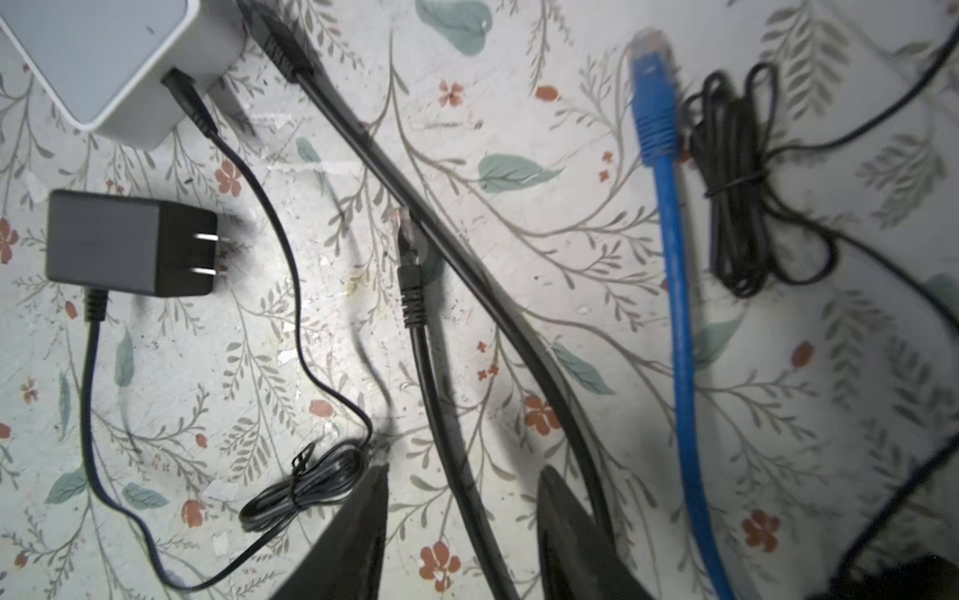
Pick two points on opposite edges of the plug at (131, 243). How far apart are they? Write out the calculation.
Actual span ≈ 3.3 cm
Endpoints: (126, 291), (136, 198)
Apparent span = √((136 − 126)² + (291 − 198)²) = 94 px
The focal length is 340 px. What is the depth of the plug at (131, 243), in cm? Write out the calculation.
Depth = focal length × actual span ÷ apparent span = 340 × 3.3 ÷ 94 = 11.9 cm
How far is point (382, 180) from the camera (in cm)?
13.5
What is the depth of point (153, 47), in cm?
12.8
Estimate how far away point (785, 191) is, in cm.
12.2
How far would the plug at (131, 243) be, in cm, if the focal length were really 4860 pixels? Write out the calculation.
Depth = focal length × actual span ÷ apparent span = 4860 × 3.3 ÷ 94 = 170.6 cm
